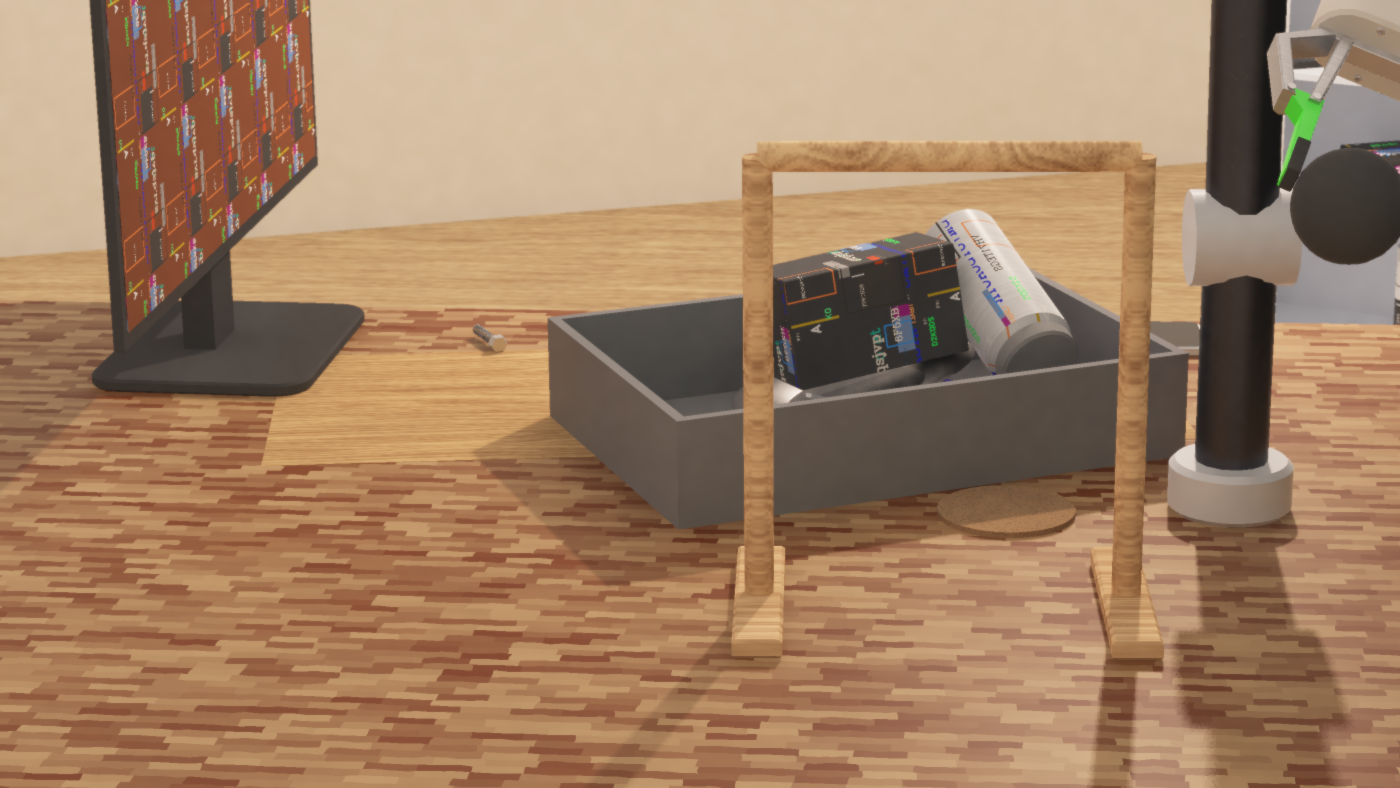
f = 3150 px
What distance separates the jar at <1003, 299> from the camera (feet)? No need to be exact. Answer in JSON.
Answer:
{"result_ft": 7}
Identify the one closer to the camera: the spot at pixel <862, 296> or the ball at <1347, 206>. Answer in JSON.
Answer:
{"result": "ball at <1347, 206>"}
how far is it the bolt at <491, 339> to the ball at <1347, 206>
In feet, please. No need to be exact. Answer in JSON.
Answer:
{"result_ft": 3}
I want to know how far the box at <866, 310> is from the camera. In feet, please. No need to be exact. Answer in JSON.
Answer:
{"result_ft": 7}
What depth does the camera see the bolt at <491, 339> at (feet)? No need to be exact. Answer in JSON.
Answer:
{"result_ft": 8}
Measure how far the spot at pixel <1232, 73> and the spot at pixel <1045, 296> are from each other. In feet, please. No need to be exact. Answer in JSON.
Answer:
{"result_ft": 1}
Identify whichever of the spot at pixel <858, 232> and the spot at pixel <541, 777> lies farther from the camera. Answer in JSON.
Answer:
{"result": "spot at pixel <858, 232>"}
